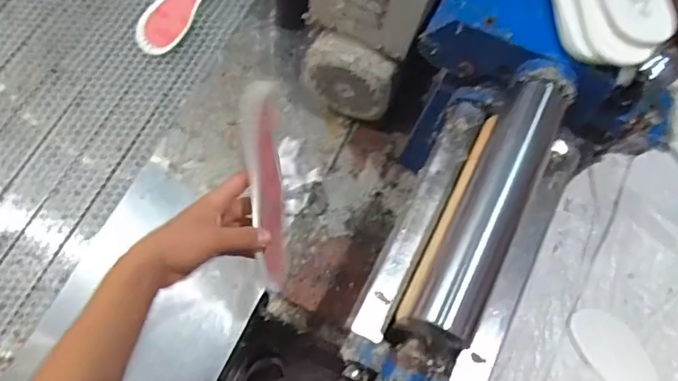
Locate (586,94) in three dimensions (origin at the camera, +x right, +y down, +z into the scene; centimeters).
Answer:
(23.9, -9.4, 52.6)

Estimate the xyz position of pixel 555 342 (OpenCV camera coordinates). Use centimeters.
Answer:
(29.5, 20.8, 73.4)

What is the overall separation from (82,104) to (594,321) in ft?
2.751

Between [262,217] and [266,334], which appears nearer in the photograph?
[262,217]

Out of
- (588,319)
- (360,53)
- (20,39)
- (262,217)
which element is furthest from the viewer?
(20,39)

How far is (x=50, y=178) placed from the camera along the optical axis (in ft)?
2.579

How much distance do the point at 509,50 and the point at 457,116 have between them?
8.8 centimetres

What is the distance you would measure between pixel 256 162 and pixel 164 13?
509 mm

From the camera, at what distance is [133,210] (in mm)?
751

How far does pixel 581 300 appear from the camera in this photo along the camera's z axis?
76.1cm

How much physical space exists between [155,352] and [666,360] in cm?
70.0

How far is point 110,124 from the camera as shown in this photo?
0.815 m

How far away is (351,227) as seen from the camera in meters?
0.767

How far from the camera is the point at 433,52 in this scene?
0.546 m

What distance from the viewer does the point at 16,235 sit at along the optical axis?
0.752 m

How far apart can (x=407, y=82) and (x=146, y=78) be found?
426 millimetres

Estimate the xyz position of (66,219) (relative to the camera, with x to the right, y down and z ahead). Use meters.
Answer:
(-0.416, 0.044, 0.767)

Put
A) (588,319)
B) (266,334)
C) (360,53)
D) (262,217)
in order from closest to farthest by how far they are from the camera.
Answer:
(262,217)
(360,53)
(588,319)
(266,334)

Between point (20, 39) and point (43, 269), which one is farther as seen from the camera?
point (20, 39)

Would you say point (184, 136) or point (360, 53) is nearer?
point (360, 53)

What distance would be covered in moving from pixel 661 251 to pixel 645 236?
0.031 meters

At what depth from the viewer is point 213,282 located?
0.731 metres

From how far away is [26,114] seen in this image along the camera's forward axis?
2.642 ft
